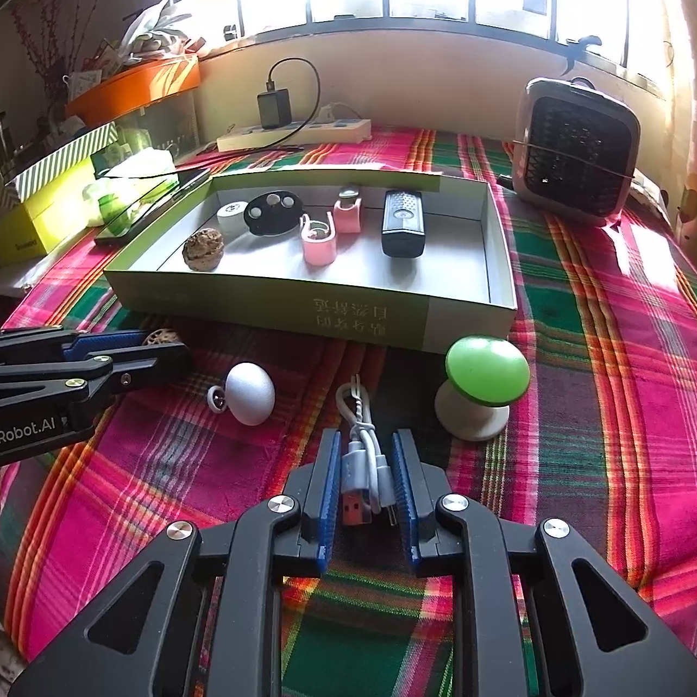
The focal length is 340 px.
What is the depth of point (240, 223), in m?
0.235
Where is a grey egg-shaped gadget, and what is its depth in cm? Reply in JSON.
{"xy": [251, 393], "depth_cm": 12.6}
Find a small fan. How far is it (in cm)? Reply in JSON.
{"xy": [577, 154], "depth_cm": 20.7}
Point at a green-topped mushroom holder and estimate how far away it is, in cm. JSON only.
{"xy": [485, 377], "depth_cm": 11.5}
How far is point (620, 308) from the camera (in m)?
0.180
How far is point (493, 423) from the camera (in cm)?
13.1
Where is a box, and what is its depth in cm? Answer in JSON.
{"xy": [278, 301], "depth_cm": 15.3}
